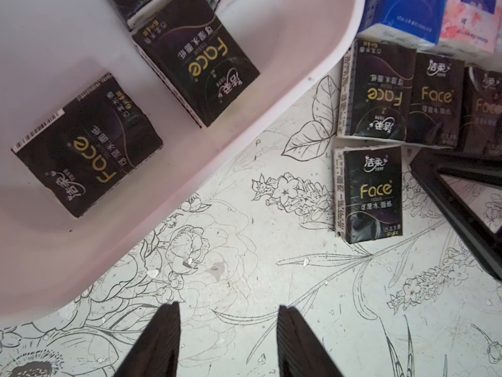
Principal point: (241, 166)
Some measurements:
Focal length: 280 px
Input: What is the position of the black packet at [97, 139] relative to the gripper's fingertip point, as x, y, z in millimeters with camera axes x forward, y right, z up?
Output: (53, -71, 63)
